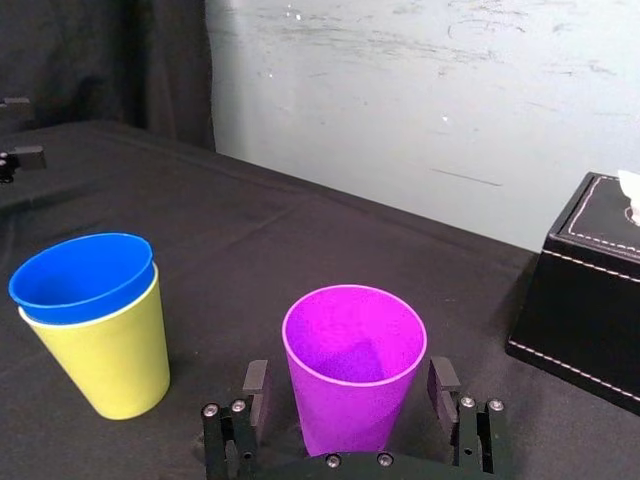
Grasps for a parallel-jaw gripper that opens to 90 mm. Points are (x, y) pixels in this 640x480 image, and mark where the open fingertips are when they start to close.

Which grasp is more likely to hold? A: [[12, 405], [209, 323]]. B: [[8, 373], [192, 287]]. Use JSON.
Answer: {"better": "B", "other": "slips"}

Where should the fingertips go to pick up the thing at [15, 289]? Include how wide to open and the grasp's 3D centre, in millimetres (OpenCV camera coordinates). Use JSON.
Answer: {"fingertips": [[7, 345], [180, 281]], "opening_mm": 85, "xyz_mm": [-118, 34, 210]}

